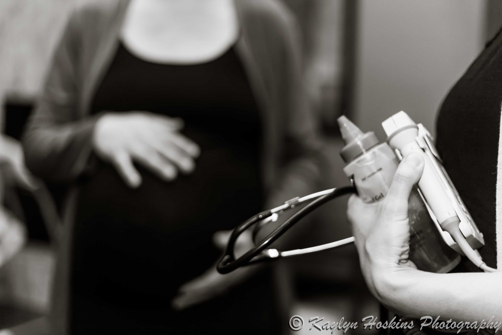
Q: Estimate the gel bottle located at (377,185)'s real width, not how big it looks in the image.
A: 51 mm wide.
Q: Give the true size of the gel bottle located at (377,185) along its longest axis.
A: Around 183 mm long.
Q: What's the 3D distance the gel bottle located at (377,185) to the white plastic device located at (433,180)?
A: Looks like 52 mm.
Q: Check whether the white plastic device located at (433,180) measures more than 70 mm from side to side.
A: No
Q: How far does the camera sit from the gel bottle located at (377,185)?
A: I'd say 538 mm.
